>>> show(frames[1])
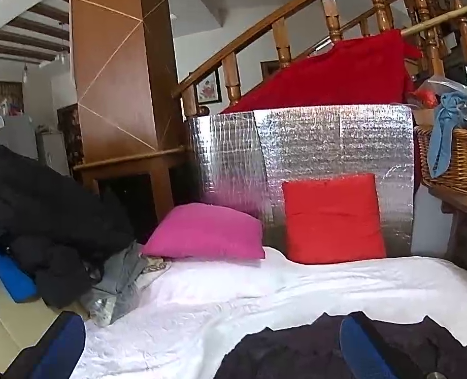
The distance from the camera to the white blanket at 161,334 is 0.727 meters.
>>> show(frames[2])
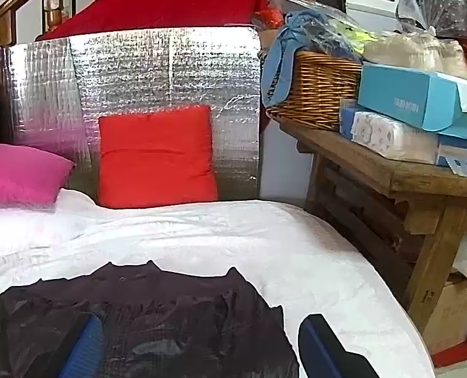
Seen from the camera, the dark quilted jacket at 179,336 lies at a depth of 0.479 meters.
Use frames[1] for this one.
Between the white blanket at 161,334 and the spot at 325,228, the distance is 0.741 meters.
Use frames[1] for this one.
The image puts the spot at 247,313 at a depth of 0.800 meters.
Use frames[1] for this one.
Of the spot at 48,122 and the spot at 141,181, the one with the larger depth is the spot at 48,122.
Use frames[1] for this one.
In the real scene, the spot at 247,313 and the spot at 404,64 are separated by 1.207 meters, point to point.
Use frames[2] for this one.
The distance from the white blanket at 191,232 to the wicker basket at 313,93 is 0.500 meters.
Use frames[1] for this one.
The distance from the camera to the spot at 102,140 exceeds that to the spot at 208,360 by 0.657 meters.
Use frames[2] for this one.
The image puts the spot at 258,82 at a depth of 1.284 meters.
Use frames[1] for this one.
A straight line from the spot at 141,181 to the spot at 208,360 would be 0.838 meters long.
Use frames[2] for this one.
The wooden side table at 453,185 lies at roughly 0.641 meters from the camera.
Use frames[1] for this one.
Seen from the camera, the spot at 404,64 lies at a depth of 1.150 meters.
